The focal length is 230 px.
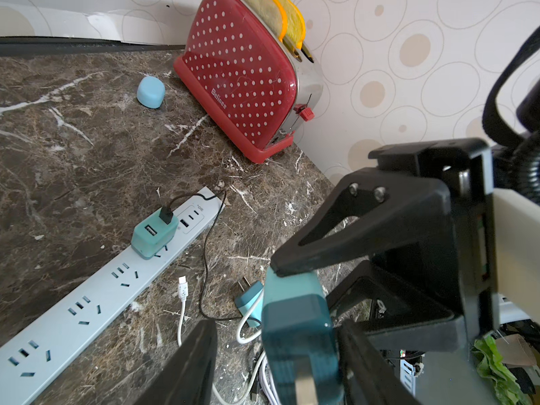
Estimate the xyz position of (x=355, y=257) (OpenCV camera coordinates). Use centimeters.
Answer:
(3.9, 2.3, 10.2)

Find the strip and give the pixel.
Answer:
(94, 301)

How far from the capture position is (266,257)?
39.7cm

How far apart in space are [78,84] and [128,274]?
310 mm

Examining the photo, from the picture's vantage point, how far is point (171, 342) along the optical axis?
26.4 centimetres

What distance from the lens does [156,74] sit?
47.2 cm

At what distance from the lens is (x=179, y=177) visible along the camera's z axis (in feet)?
1.249

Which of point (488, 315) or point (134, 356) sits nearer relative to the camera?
point (488, 315)

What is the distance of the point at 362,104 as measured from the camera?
58.5cm

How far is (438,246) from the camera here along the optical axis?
0.110 metres

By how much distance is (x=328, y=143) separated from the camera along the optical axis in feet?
2.206

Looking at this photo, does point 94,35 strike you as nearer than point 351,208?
No

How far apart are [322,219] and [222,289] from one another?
0.807 ft

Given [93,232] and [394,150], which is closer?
[394,150]

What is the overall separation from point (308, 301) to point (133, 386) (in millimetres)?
248

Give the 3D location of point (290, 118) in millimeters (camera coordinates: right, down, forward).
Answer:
(40, -153, 441)

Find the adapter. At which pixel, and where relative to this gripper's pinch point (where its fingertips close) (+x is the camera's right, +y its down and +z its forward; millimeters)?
[299, 336], offset (8, -5, -14)

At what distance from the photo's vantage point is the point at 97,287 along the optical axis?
0.746 feet

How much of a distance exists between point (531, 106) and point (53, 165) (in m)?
0.445
